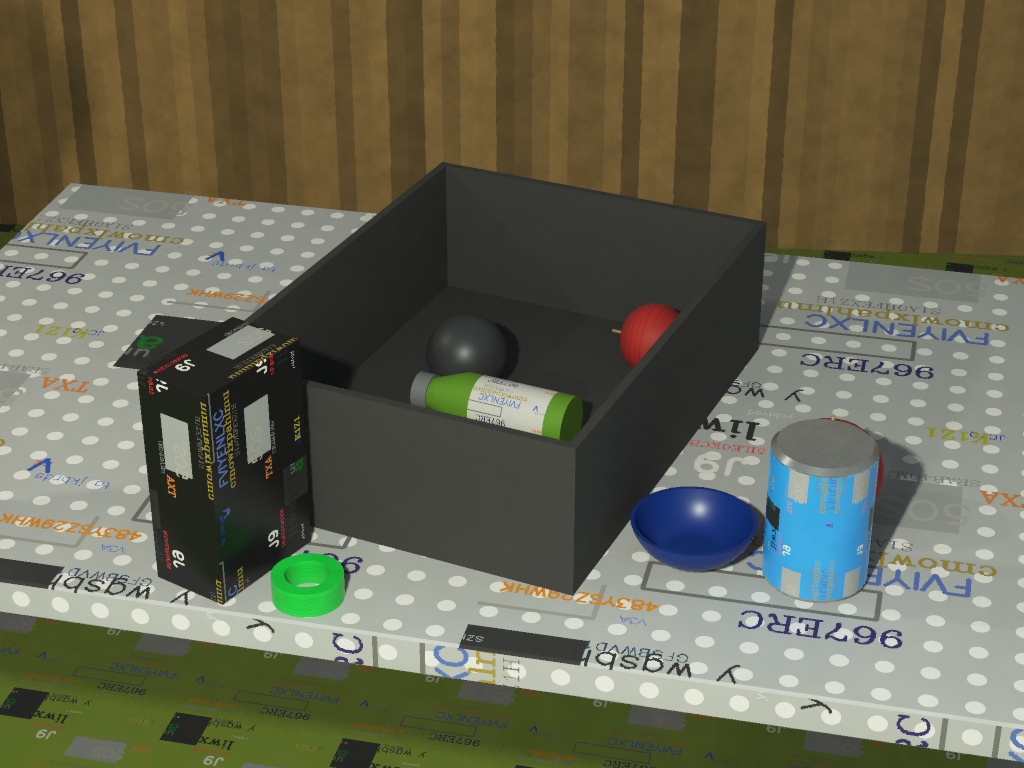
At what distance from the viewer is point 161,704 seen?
282.2cm

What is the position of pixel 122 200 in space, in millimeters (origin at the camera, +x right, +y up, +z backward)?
(-385, 181, -2012)

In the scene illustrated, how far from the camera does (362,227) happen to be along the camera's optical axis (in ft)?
5.488

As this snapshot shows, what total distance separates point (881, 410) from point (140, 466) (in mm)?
594

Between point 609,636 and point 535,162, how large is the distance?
107.63 inches

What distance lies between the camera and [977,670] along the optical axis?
1350 mm

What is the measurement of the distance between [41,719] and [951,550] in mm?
1669

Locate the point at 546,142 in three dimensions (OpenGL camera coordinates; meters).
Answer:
(0.068, 0.478, -4.025)

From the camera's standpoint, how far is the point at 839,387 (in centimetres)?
168.4

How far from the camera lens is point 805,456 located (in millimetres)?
1377

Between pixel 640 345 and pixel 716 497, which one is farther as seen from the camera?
pixel 640 345

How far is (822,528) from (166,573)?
45.9cm

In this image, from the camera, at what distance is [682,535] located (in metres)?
1.484

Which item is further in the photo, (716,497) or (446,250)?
(446,250)

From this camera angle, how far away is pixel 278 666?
289.7 centimetres

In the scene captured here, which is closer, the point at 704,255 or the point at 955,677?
the point at 955,677

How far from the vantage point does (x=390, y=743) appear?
9.017ft
